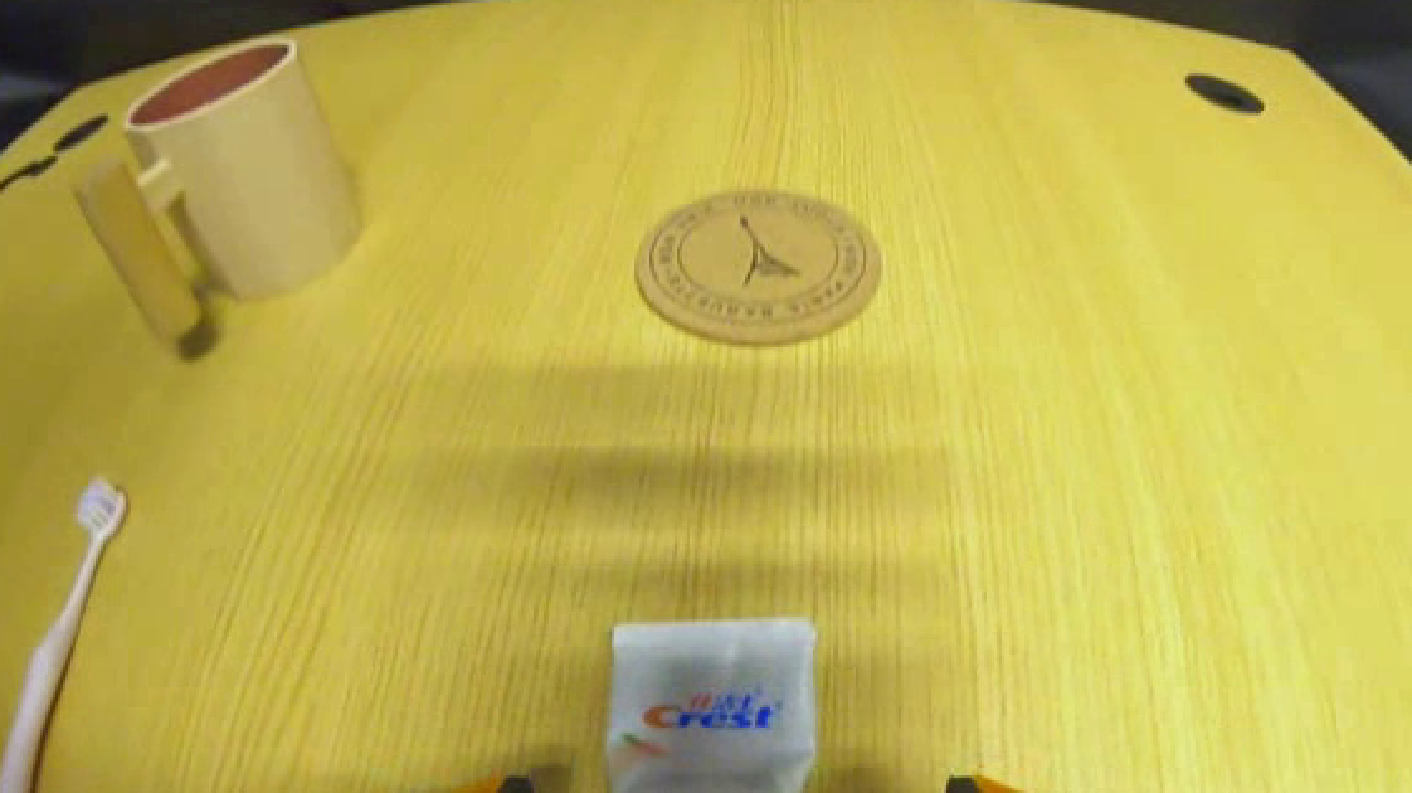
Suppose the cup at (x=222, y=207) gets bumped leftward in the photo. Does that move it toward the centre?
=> no
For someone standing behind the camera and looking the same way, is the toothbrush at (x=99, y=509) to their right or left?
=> left
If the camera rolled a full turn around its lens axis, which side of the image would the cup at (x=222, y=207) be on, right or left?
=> left
